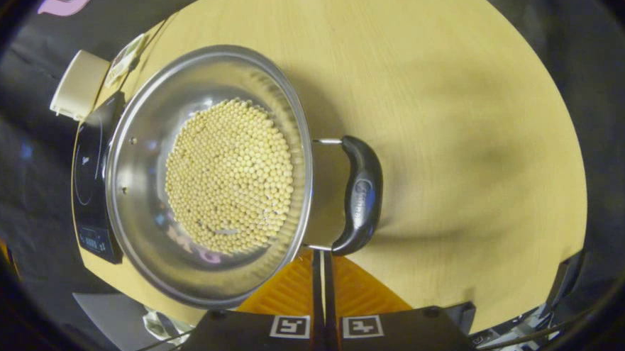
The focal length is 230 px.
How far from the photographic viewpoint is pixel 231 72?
0.654 ft

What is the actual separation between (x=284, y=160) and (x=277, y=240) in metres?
0.088

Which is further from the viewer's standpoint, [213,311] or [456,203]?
[456,203]

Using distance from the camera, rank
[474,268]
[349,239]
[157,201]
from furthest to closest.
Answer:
[157,201]
[474,268]
[349,239]

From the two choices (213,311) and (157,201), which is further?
(157,201)

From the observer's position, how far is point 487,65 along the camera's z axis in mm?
170

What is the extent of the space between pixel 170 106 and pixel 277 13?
0.735 ft

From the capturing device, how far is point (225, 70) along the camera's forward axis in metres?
0.199

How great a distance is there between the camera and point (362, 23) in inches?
8.64

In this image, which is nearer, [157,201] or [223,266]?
[223,266]

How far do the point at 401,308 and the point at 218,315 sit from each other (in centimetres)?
7.4

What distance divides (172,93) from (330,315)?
0.291 meters

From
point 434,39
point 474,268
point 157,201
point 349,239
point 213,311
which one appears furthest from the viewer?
point 157,201

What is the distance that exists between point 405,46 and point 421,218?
0.207 meters

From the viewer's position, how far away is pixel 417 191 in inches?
7.28

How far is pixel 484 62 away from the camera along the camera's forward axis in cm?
17.1

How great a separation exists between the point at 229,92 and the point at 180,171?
0.126 m

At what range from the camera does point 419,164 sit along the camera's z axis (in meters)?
0.186

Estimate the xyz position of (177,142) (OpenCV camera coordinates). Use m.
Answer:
(-0.177, -0.046, 0.260)

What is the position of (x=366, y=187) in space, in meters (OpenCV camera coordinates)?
(0.031, 0.008, 0.127)

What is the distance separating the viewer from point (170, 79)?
206mm

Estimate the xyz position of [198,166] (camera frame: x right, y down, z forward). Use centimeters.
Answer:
(-13.6, -1.1, 24.8)

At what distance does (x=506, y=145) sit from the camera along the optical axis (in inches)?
6.34
